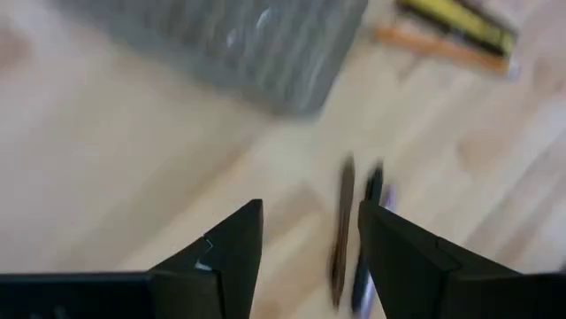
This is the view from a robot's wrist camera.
Is the brown pen located at (343,221) leftwards compared to the claw?
Nope.
Relative to the claw's center line in the wrist camera, how far up or down is the brown pen located at (343,221)?
84 mm down.
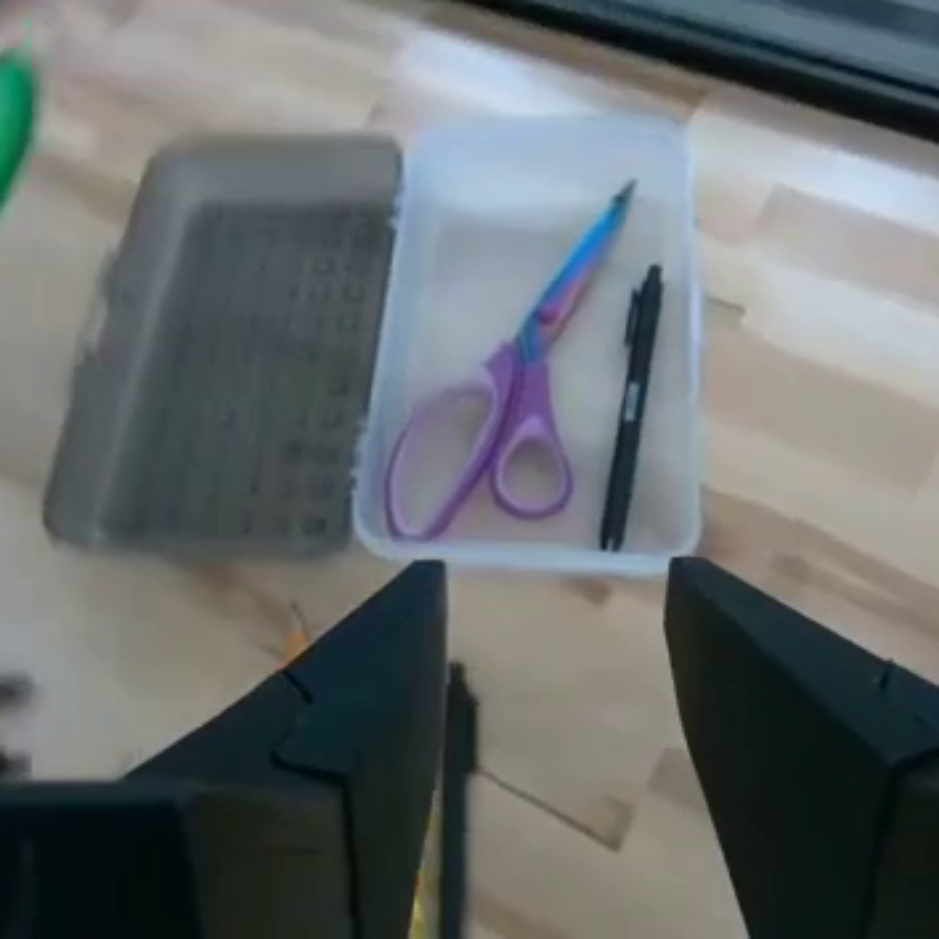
Is the dark pen located at (629,404) leftwards compared to the claw?
Nope.
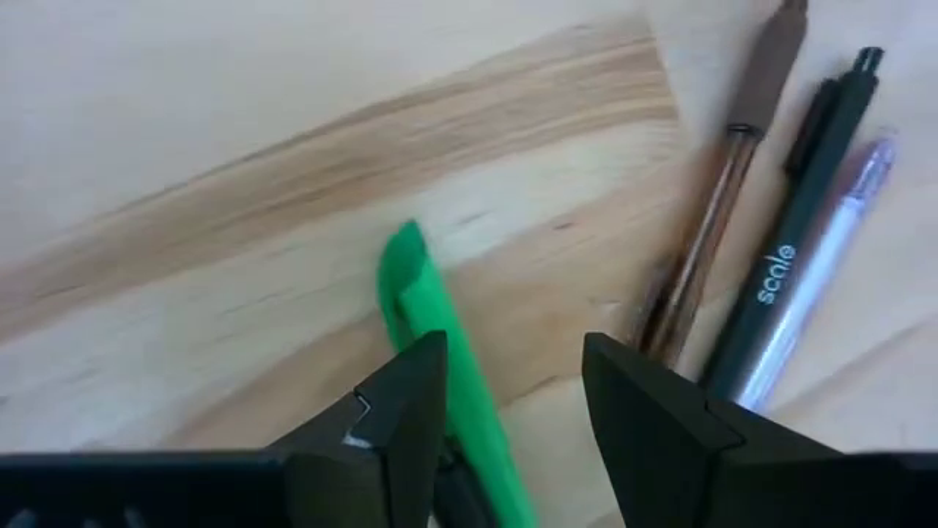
Is the pale purple pen located at (843,222) leftwards compared to the claw?
Nope.
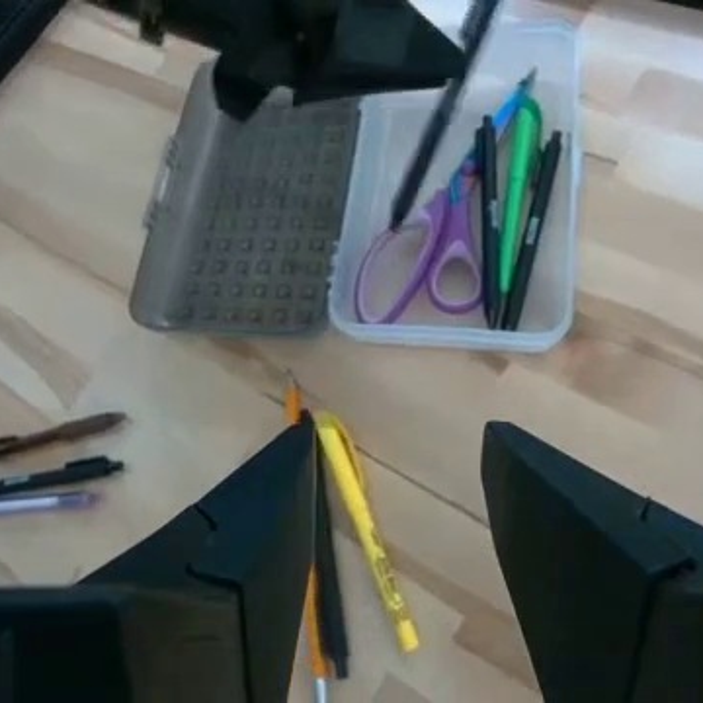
Is the green pen located at (518,168) leftwards compared to the claw?
Nope.
